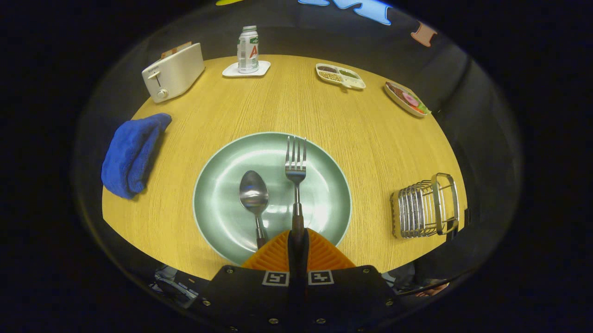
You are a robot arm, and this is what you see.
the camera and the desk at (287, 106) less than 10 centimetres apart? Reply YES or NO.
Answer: NO
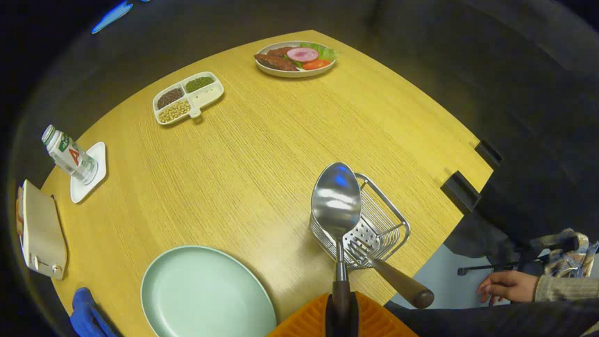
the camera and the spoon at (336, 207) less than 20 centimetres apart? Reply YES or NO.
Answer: YES
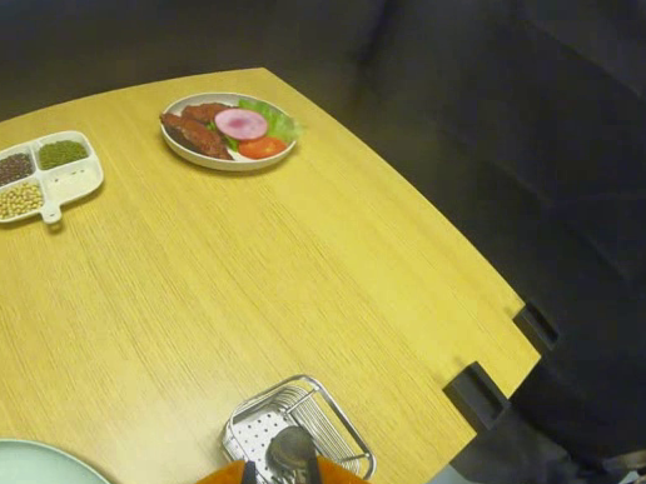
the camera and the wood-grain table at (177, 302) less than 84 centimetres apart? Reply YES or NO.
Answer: YES
